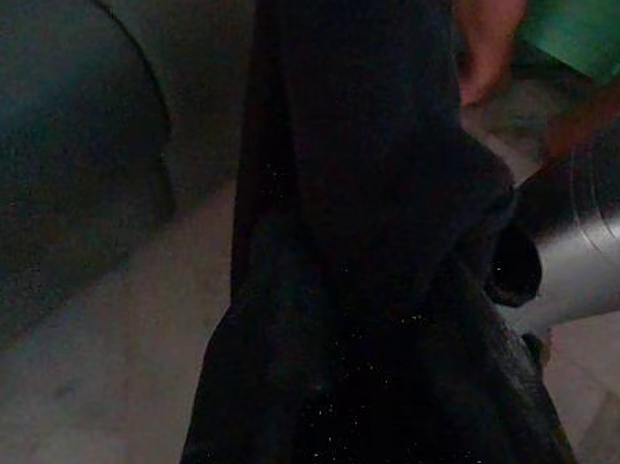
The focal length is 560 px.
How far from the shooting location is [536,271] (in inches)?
12.18

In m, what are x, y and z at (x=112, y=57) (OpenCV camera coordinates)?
(-0.174, -0.154, 0.481)

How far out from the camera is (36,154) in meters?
0.485

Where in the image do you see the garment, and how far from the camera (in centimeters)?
(360, 280), 6.5 centimeters

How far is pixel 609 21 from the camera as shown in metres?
0.841

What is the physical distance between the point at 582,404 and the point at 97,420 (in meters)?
0.617

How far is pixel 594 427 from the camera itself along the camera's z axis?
73.4 centimetres

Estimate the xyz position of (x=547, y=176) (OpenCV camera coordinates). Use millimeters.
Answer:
(129, -30, 303)

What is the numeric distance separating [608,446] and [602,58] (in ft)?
1.914

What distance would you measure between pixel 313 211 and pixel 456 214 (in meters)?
0.017

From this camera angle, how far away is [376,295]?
0.064m

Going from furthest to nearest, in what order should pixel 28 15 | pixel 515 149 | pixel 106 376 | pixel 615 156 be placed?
1. pixel 515 149
2. pixel 106 376
3. pixel 28 15
4. pixel 615 156

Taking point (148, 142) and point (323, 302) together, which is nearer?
point (323, 302)

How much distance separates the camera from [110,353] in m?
0.730

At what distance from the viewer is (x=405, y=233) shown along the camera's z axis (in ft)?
0.214

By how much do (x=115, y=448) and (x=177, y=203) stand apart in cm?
31.5

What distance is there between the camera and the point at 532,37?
0.910 meters

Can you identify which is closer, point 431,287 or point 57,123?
point 431,287
